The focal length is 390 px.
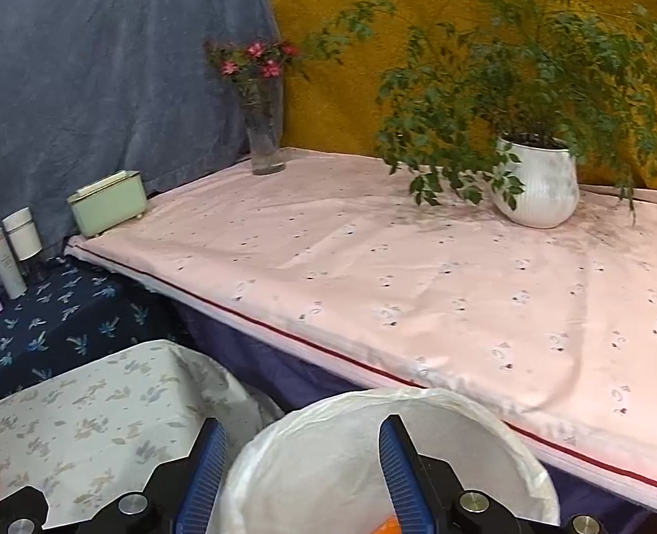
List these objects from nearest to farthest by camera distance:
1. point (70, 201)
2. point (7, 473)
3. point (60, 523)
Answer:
point (60, 523), point (7, 473), point (70, 201)

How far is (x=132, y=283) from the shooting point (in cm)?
77.4

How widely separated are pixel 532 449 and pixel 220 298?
1.304 ft

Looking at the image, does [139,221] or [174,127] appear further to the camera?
[174,127]

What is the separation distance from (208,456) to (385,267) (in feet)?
1.44

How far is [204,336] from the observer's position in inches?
34.03

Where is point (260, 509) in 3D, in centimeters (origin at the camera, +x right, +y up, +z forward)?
(-5.3, -19.1, 26.7)

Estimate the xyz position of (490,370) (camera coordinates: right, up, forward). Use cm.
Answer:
(14.5, -8.7, 32.0)

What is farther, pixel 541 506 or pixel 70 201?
pixel 70 201

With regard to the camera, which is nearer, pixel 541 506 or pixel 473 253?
pixel 541 506

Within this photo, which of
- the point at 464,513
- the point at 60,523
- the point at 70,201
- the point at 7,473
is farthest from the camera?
the point at 70,201

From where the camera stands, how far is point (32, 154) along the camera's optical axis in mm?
785

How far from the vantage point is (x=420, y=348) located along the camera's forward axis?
356 millimetres

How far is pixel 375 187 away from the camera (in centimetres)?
84.5

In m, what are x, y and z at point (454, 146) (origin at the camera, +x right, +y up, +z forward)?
(0.195, 0.191, 0.572)

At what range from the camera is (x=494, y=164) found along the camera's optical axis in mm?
570

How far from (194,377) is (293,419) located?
226 millimetres

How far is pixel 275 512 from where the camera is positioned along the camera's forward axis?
0.961ft

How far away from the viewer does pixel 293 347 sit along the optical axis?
419 millimetres

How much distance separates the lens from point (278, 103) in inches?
43.10

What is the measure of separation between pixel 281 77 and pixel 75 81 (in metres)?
0.58

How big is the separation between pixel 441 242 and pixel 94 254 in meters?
0.72

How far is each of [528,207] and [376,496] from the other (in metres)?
0.48
